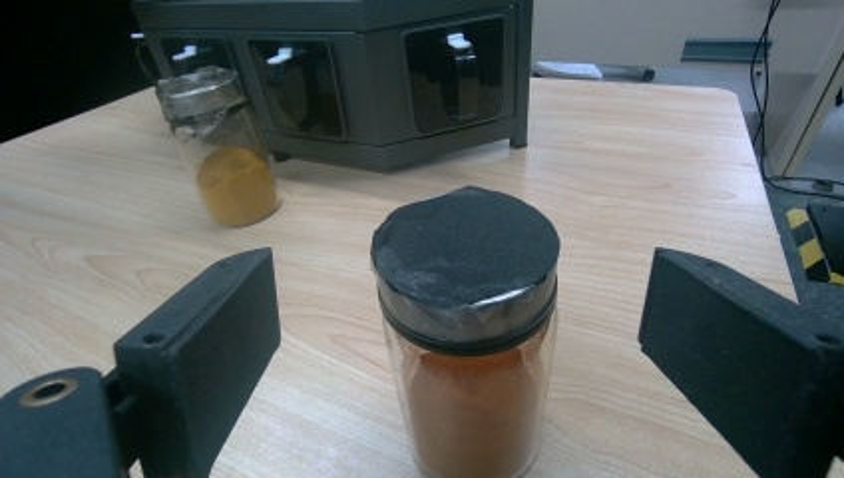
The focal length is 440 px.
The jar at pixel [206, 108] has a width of 50 mm.
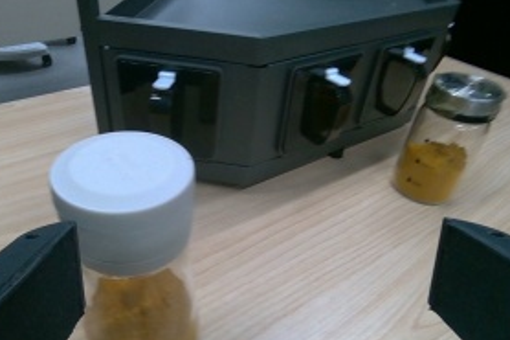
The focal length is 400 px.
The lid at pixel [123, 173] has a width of 54 mm.
